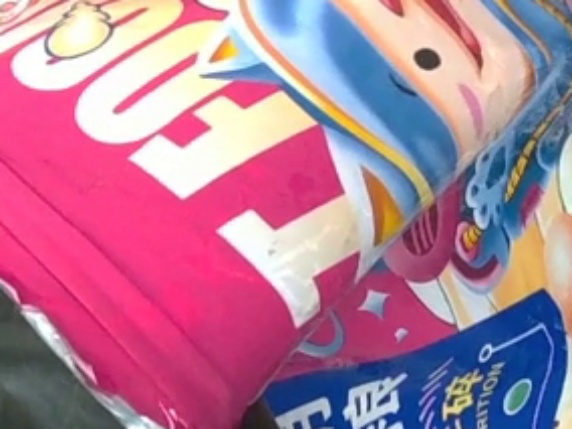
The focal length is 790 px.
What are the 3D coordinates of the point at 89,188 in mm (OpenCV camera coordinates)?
(-24, -3, 96)

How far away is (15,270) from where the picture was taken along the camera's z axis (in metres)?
0.090

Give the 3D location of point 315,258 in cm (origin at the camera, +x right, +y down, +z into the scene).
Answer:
(0.4, 0.6, 10.1)

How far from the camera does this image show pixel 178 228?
0.313 ft

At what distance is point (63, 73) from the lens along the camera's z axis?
105mm

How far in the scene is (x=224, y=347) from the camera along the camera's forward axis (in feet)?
0.304

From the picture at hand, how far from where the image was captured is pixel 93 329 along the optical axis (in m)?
0.088

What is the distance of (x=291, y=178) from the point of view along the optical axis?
0.336 ft

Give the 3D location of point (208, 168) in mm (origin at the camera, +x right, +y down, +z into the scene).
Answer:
(-10, -6, 99)

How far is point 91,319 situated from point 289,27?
0.050m

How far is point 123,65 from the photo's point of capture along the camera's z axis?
0.106 metres

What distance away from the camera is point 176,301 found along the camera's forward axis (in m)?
0.092

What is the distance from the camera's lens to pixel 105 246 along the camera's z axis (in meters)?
0.093
